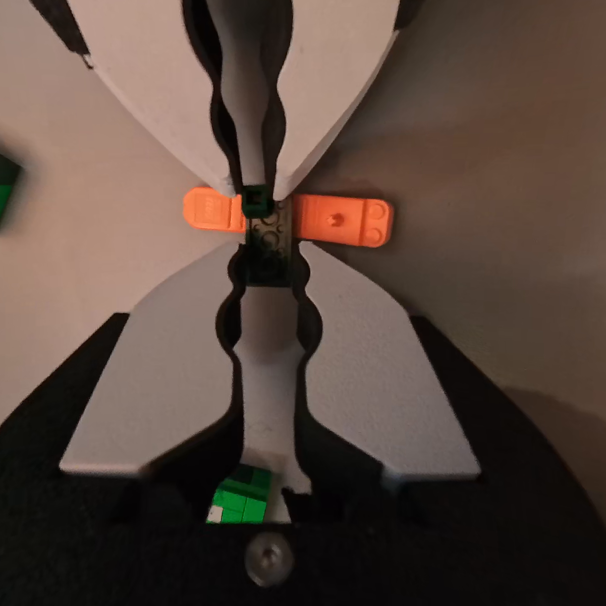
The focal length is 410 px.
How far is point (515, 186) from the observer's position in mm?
144

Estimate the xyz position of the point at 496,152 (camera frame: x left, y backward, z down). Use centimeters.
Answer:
(-6.4, -14.1, -5.2)

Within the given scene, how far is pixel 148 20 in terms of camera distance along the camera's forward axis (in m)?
0.071

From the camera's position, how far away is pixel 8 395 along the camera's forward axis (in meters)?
0.171

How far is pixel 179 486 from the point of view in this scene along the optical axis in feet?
0.227

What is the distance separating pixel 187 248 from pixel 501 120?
0.387 feet

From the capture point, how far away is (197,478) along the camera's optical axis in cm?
7.2

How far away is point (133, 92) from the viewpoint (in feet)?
0.271

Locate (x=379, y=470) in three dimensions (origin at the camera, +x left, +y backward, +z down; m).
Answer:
(-0.011, -0.068, 0.026)

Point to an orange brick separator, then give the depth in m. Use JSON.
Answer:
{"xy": [342, 221], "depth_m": 0.138}

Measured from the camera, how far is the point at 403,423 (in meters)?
0.074

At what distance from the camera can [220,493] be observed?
161 mm

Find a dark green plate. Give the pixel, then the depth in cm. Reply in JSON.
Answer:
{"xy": [268, 236], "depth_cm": 13.8}

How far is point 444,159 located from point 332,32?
0.251ft
